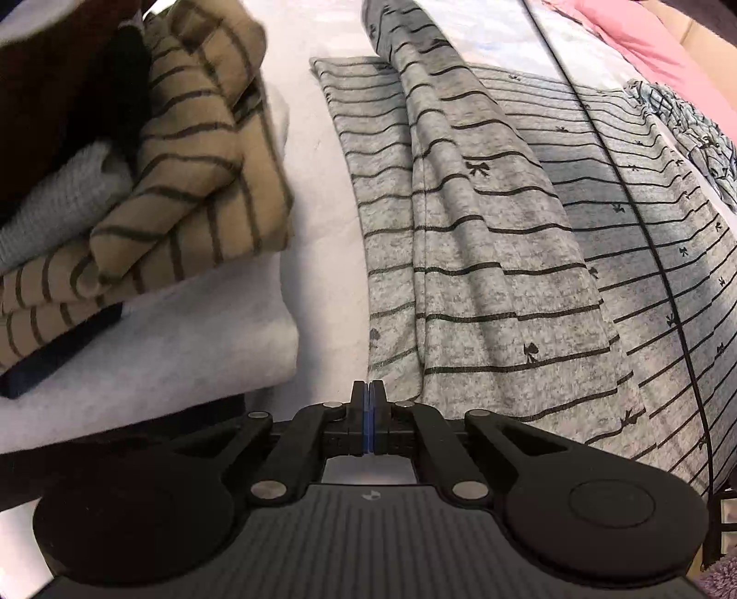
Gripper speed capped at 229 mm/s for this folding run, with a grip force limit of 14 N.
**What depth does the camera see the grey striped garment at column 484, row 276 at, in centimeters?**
About 21.0 cm

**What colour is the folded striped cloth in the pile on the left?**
It's tan with dark stripes.

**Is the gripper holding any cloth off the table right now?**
No, the jaws are closed with nothing lifted in them.

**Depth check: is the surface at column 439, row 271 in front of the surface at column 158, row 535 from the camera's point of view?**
No

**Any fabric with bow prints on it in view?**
Yes, there is.

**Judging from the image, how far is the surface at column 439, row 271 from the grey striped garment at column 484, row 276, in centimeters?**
About 2.9 cm

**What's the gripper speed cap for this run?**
The gripper speed is capped at 229 mm/s.

